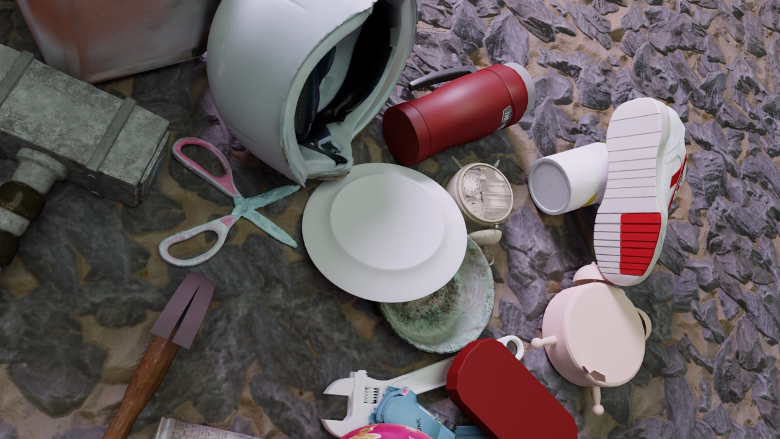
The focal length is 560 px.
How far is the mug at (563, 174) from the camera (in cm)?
77.2
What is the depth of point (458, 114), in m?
0.683
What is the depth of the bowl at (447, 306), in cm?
65.9
